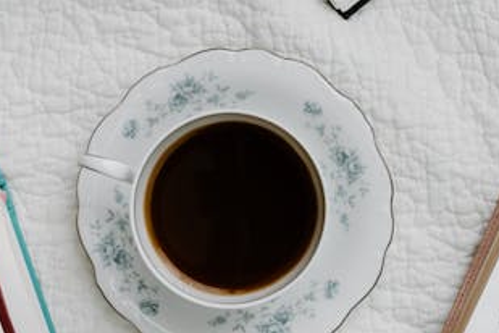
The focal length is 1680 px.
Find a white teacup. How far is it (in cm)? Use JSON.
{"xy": [152, 178], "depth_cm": 77.7}
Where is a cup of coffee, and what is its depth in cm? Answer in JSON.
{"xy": [225, 209], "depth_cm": 78.5}
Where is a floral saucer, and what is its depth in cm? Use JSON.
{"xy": [343, 196], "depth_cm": 79.1}
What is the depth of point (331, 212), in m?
0.789
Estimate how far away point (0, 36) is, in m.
0.816
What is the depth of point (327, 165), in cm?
79.1
